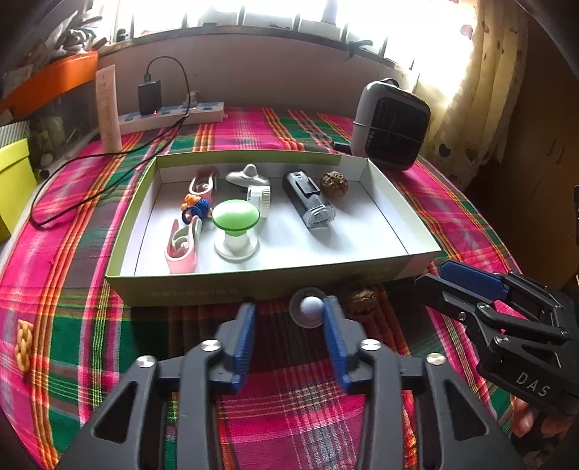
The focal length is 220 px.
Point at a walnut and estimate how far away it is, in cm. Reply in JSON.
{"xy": [333, 185], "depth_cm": 21.6}
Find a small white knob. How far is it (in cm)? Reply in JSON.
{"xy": [311, 308], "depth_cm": 12.2}
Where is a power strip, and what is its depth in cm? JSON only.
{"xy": [169, 113], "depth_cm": 31.6}
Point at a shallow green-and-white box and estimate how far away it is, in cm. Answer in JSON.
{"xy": [253, 286], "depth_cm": 12.6}
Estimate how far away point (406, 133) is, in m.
0.26
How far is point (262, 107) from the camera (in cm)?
47.7
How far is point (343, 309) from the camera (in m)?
0.13
